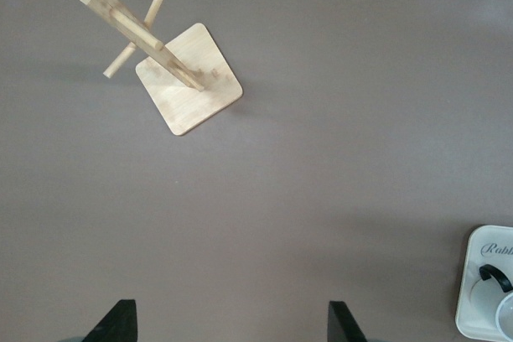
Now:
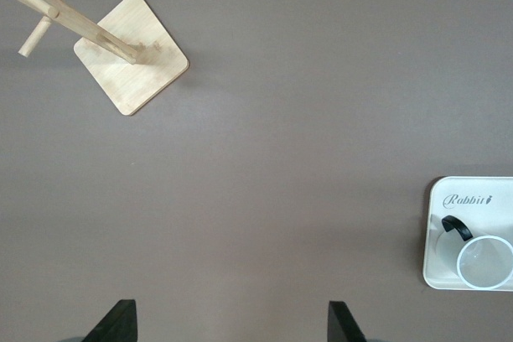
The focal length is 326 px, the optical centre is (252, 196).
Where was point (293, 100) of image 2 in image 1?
[340, 136]
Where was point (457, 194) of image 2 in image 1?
[496, 243]
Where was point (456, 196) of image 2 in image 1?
[495, 245]
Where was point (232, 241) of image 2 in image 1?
[265, 268]
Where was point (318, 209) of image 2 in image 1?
[355, 244]
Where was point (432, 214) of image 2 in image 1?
[469, 260]
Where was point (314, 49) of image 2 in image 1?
[365, 90]
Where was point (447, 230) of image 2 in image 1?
[484, 278]
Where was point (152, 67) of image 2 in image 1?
[208, 92]
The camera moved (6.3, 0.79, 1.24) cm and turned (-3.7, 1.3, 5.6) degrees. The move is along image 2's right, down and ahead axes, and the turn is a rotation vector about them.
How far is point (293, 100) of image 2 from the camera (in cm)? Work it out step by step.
In image 1: (340, 136)
Lens distortion: small
With the camera's turn undone = (340, 136) rotated by (3.7, -1.3, -5.6) degrees = (326, 106)
Parallax in x = 326 - 293 = 33 px
Pixels from centre = 326 - 252 = 74 px
Depth = (focal length · move right - pixels from centre · move ahead) / parallax = (326 · 6.3 - 74 · 1.24) / 33 = (2053.8 - 91.76) / 33 = 1962.04 / 33 = 59.5 cm
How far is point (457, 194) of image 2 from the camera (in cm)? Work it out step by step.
In image 1: (496, 243)
Lens distortion: small
With the camera's turn undone = (496, 243) rotated by (3.7, -1.3, -5.6) degrees = (486, 198)
Parallax in x = 486 - 457 = 29 px
Pixels from centre = 486 - 252 = 234 px
Depth = (focal length · move right - pixels from centre · move ahead) / parallax = (326 · 6.3 - 234 · 1.24) / 29 = (2053.8 - 290.16) / 29 = 1763.64 / 29 = 60.8 cm
